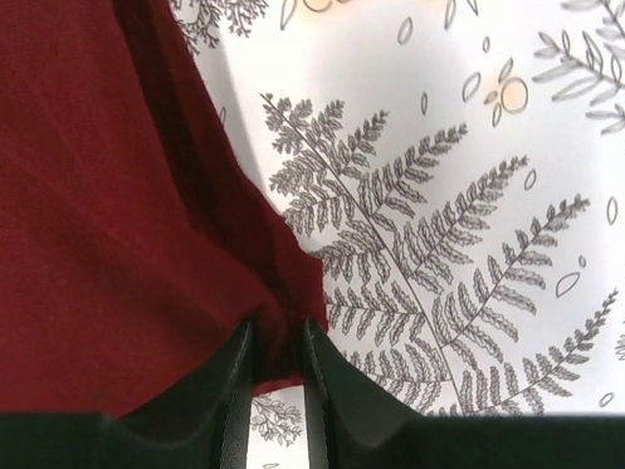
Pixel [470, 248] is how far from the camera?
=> 141 millimeters.
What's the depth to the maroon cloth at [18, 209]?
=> 135 millimeters.
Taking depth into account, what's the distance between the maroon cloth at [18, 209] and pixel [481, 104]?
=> 129 millimeters.
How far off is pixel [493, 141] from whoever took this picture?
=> 133 millimeters.
